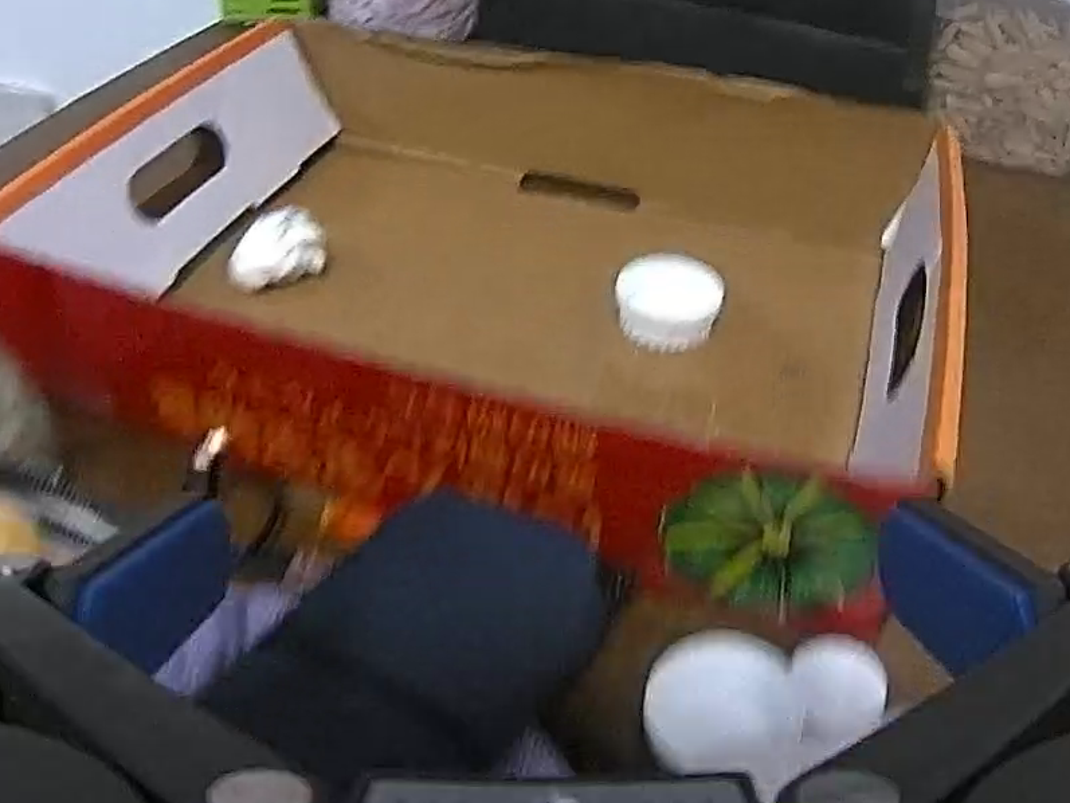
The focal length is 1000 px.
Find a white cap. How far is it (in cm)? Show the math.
Location: (671, 301)
Endpoints: (616, 302), (722, 302)
Size in the image = 722 - 616 = 106 px
Actual size: about 4.2 cm
Depth = focal length * actual size / size in the image = 1000 * 4.2 / 106 = 39.6 cm
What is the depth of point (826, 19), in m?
0.53
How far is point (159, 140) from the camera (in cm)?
41.0
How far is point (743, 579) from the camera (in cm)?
26.7
